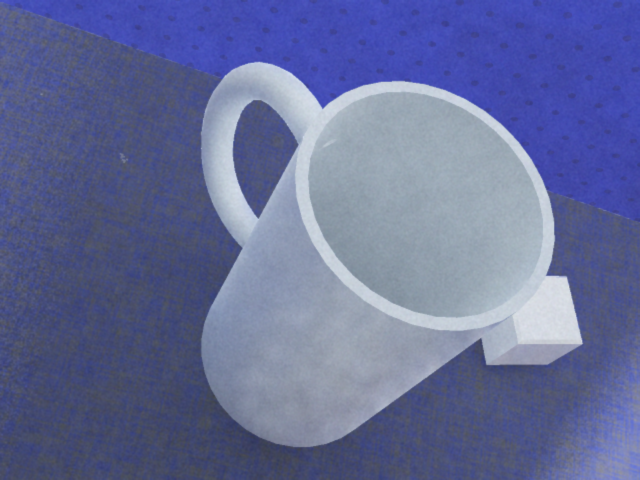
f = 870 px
Need depth of the spot at pixel 106,462 from the camera. Reply in plain English.
Answer:
Close to 26 cm.
The spot at pixel 271,231 and the mug @ 393,225: which is further from the camera? Reply in plain English.
Answer:
Looks like the mug @ 393,225.
Need the closer of the spot at pixel 401,347 and the spot at pixel 373,259 to the camera. Reply in plain English.
Answer:
The spot at pixel 401,347 is closer to the camera.
What's the depth of the block @ 536,328 in this frame? Reply in plain English.
Answer:
I'd estimate 30 cm.
Can you tell how far the spot at pixel 417,122 is from the camera? Reply in plain English.
Answer:
The camera is 23 cm from the spot at pixel 417,122.
How far away does the spot at pixel 373,240 sit from the point where this was shot? Reply in plain English.
Answer:
It's about 28 cm away.
What is the Euclidean distance between the mug @ 393,225 and the block @ 536,328? Reply in plain English.
Answer:
approx 7 cm
Could you estimate how far the spot at pixel 422,252 is from the camera? Reply in plain English.
Answer:
The spot at pixel 422,252 sits about 27 cm away.
